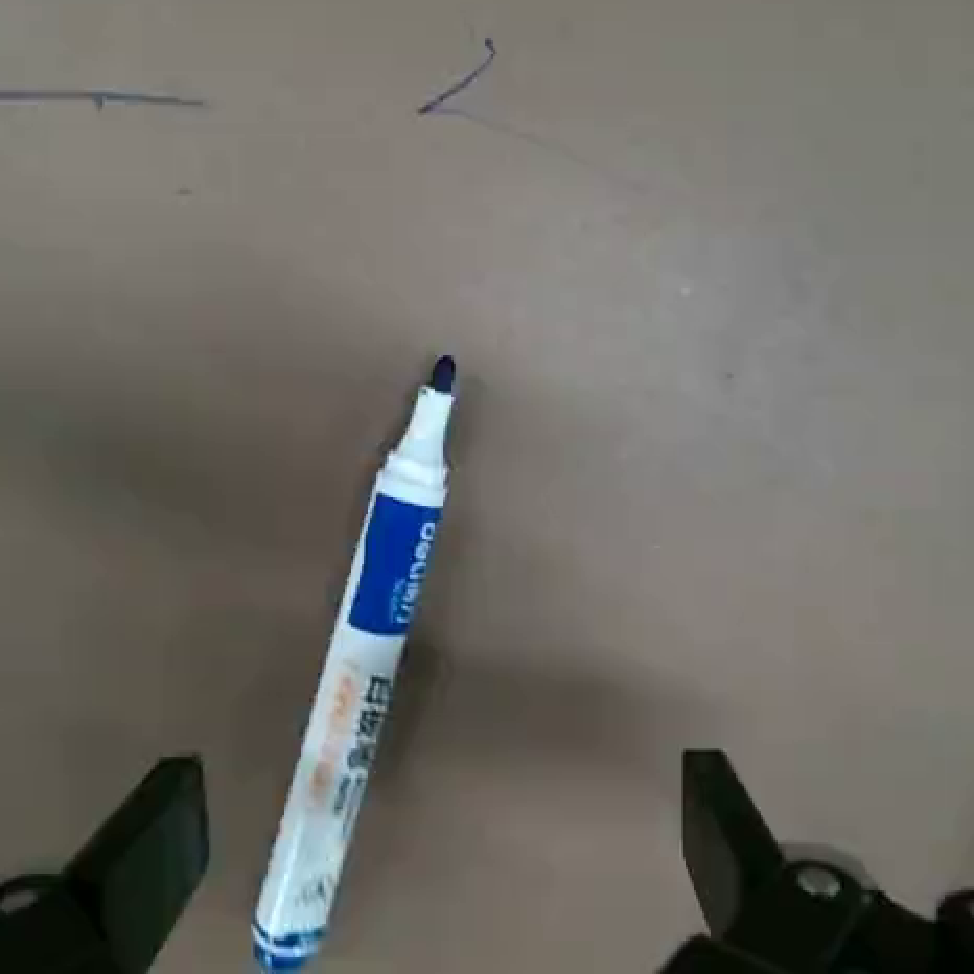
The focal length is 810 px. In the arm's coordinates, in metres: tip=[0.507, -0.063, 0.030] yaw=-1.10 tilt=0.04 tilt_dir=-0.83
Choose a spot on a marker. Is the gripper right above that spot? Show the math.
Marker: pixel (393, 554)
Going straight down, the gripper lands at: (453, 708)
Gap right in the picture ≈ -0.011 m
Gap up in the picture ≈ 0.037 m
Picture right, in the arm's axes = (cos(yaw), sin(yaw)) = (cos(-1.10), sin(-1.10)) = (0.454, -0.891)
Picture up, in the arm's axes = (-sin(yaw), cos(yaw)) = (0.891, 0.454)
Move = gap right × picture right + gap up × picture up = -0.011 × (0.454, -0.891) + 0.037 × (0.891, 0.454) = (0.028, 0.027) m
Goal = tip + move = (0.507, -0.063) + (0.028, 0.027) = (0.535, -0.036) m
Length of the move = √(0.028² + 0.027²) = 0.039 m
Lined up (within 0.02 m)? 0.039 ≥ 0.02, so no
